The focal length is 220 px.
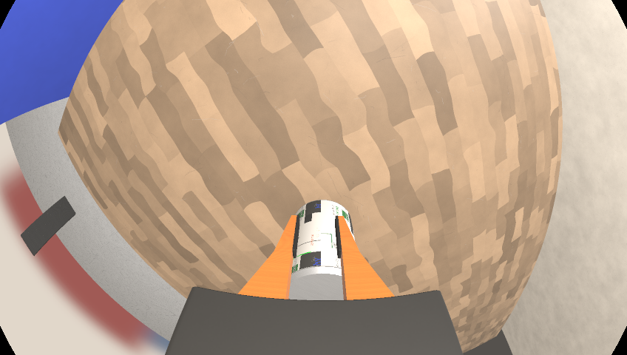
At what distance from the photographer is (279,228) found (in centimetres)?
28.4

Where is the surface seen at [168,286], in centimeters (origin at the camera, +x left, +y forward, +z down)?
(141.2, 157.8, 106.0)

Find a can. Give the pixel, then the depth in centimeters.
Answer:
(318, 253), 17.9 centimeters

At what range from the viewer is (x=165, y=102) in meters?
0.208

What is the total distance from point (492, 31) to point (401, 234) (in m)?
0.302

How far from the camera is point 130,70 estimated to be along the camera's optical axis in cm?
18.5

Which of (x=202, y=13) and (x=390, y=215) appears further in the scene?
(x=390, y=215)

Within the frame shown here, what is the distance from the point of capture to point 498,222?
27.7cm

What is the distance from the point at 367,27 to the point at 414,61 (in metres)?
0.060

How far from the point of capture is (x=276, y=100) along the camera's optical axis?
8.22 inches

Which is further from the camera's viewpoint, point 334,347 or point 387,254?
point 387,254

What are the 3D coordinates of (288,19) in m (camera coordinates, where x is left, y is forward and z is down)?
(0.024, 0.171, -0.154)

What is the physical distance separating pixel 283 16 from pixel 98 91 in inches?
11.80

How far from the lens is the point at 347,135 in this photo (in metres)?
0.224

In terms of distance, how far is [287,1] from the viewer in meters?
0.162

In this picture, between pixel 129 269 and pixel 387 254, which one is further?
pixel 129 269

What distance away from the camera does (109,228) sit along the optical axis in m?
1.287

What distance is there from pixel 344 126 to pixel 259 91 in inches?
3.76
